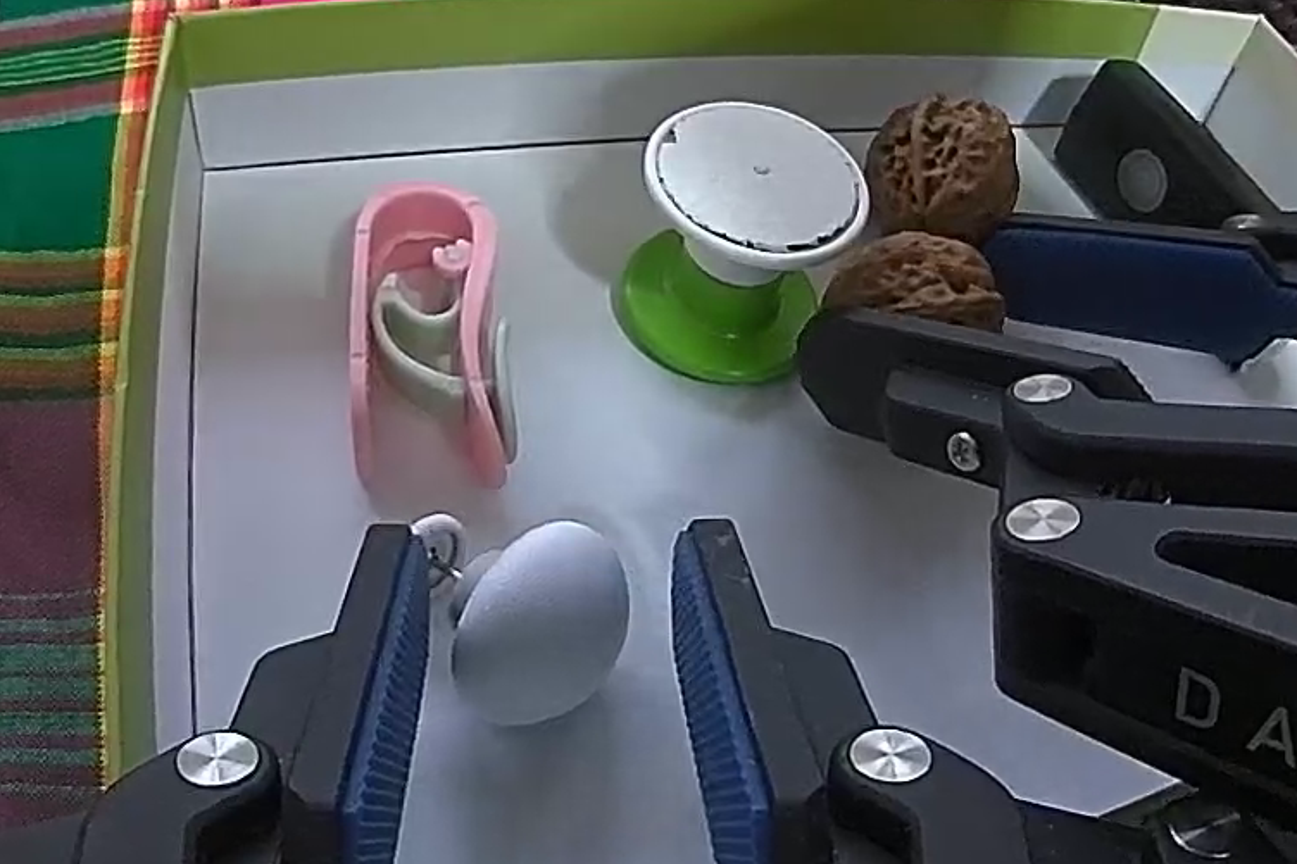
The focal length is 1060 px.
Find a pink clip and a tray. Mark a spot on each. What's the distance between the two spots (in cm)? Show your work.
Pink clip: pixel (445, 352), depth ~ 14.9 cm
Tray: pixel (551, 851), depth ~ 11.6 cm
Offset across the image ~ 6.1 cm
Depth offset = 14.9 - 11.6 = 3.3 cm
Total distance = sqrt(offset across the image**2 + depth offset**2) = sqrt(6.1**2 + 3.3**2) = 6.9 cm
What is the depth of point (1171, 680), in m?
0.07
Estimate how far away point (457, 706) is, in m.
0.13
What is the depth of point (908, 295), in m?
0.15
